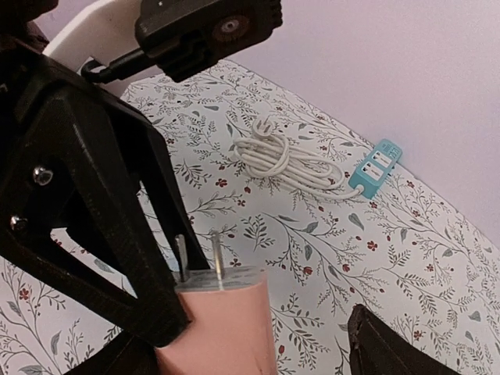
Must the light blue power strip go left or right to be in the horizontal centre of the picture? Left
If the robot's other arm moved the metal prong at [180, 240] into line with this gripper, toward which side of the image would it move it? Right
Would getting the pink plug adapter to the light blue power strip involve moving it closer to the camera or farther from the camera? Farther
